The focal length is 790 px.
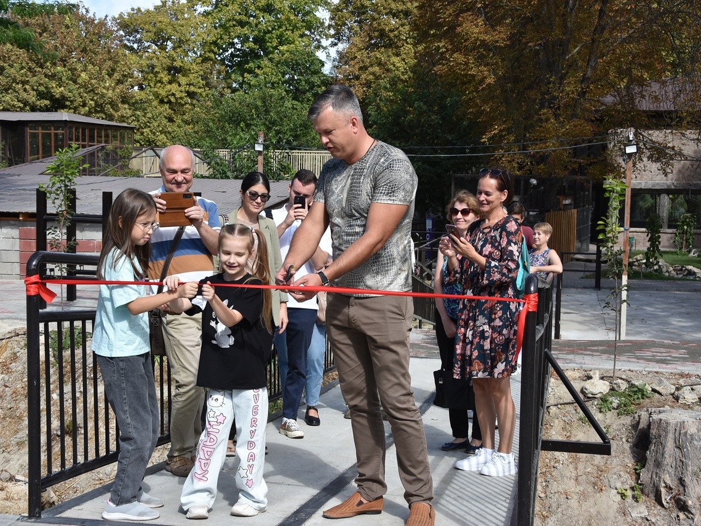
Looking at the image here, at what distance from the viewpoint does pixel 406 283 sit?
3898 mm

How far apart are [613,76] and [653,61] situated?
4.47 feet

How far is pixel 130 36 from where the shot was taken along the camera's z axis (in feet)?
162

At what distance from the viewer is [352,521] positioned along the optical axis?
3.95m

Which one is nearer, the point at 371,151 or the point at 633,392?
the point at 371,151

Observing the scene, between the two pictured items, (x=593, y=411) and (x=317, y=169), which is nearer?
(x=593, y=411)

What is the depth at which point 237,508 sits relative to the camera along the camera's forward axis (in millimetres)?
3986

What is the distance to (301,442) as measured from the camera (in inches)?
219

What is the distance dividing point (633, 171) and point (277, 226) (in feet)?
81.0

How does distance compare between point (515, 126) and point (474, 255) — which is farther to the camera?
point (515, 126)

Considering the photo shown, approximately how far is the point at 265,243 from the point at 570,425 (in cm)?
539

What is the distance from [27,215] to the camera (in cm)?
1627

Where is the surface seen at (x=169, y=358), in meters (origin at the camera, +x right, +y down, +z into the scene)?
(-1.07, 0.57, 4.67)

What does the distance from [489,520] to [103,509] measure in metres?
1.99

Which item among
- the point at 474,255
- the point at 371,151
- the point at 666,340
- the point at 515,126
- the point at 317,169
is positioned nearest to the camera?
the point at 371,151

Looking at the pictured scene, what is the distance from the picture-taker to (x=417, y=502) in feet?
12.5

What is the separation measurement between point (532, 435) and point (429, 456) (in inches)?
77.4

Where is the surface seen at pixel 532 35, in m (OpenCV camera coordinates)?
(5.12, -6.39, 22.21)

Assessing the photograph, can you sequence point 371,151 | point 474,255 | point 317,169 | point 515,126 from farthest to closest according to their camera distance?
point 317,169 → point 515,126 → point 474,255 → point 371,151

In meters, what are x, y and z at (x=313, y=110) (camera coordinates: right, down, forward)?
(-0.18, -0.73, 3.78)

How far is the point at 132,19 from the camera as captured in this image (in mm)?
47470

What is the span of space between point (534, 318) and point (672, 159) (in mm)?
21562

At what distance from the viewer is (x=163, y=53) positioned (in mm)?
45574
